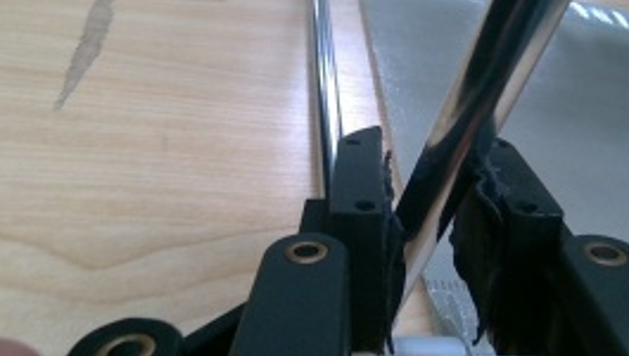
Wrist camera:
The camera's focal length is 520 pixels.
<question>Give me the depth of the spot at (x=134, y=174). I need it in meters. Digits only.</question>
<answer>0.170</answer>
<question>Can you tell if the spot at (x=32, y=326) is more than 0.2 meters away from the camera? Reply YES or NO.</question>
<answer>NO</answer>
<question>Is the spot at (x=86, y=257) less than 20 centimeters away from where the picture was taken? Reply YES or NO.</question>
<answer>YES</answer>
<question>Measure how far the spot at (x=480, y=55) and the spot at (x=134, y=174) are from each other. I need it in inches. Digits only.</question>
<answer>5.0</answer>
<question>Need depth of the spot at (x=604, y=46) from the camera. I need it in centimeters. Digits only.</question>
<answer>31.9</answer>
